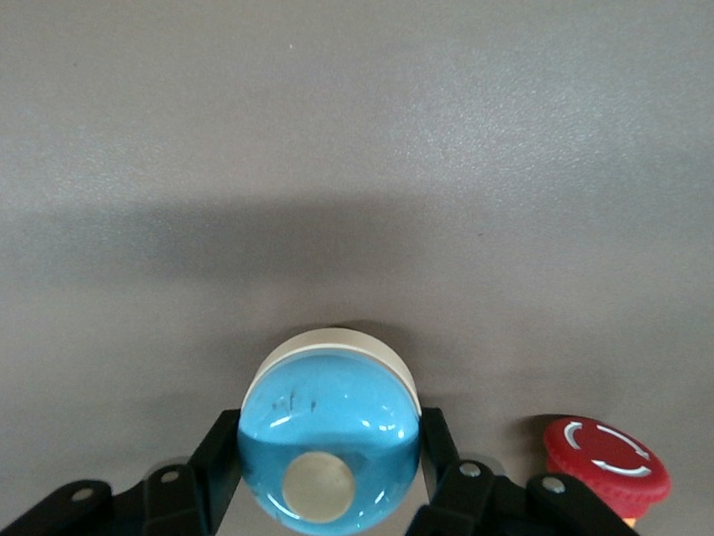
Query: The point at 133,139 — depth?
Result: 154 mm
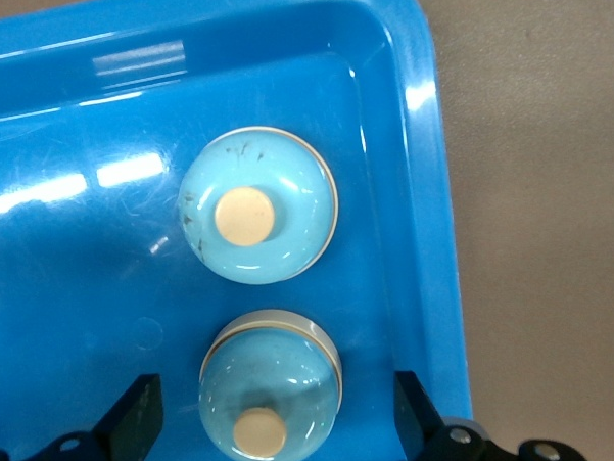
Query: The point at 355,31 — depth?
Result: 144 mm
